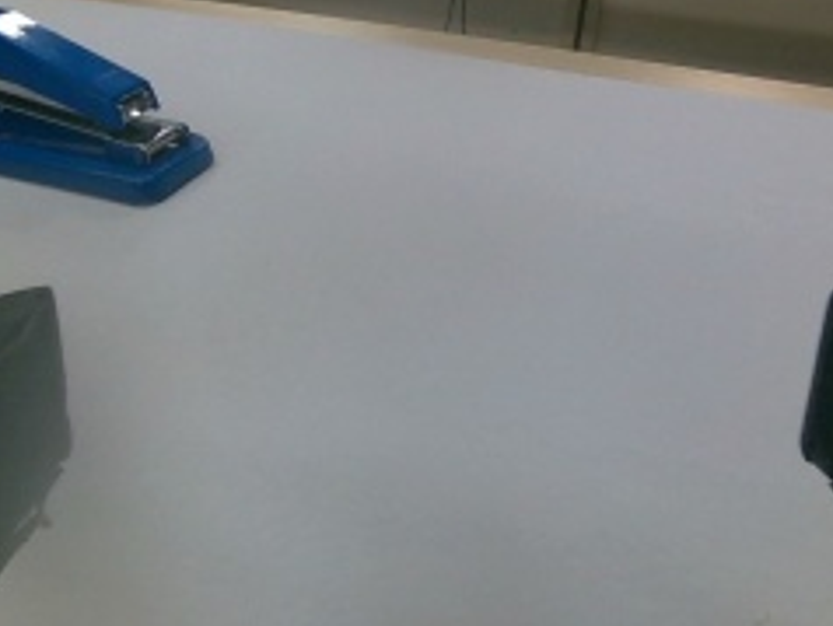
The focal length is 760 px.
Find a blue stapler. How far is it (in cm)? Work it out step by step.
Location: (40, 113)
Opposite edges: (40, 179), (71, 43)
Span in pixels = √((71 - 40)² + (179 - 43)²) = 139 px
Real span ≈ 5.6 cm
Distance = focal length × real span / span in pixels = 760 × 5.6 / 139 = 30.6 cm
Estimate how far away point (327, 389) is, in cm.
21.0
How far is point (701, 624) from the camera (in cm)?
15.4
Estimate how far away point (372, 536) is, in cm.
17.1
